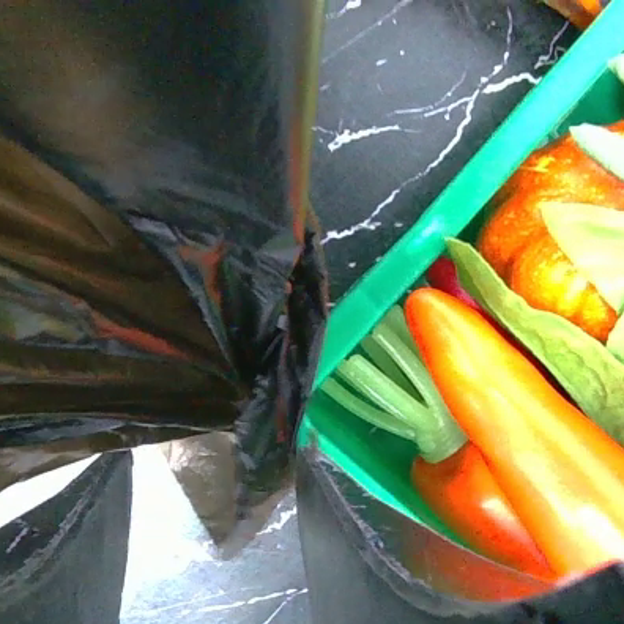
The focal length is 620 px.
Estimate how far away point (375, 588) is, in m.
0.078
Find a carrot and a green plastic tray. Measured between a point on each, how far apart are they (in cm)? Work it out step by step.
Carrot: at (593, 511), depth ≈ 17.2 cm
Green plastic tray: at (580, 93), depth ≈ 17.1 cm
Difference in the image plane ≈ 11.7 cm
Depth difference = 17.2 − 17.1 = 0.1 cm
Straight-line distance = √(difference in the image plane² + depth difference²) = √(11.7² + 0.1²) = 11.7 cm
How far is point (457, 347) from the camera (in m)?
0.176
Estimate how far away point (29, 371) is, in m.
0.171
